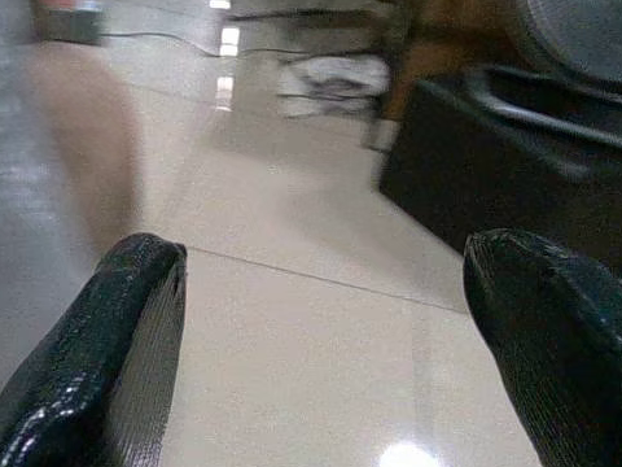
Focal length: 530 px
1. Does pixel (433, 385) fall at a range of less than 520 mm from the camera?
No.
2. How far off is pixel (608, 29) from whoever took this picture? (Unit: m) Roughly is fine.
0.90 m.
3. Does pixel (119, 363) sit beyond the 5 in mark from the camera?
No.
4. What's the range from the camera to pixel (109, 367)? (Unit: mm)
62 mm.
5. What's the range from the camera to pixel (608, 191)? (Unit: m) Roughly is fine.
0.94 m.
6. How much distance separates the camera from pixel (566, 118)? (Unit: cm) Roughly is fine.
99 cm.
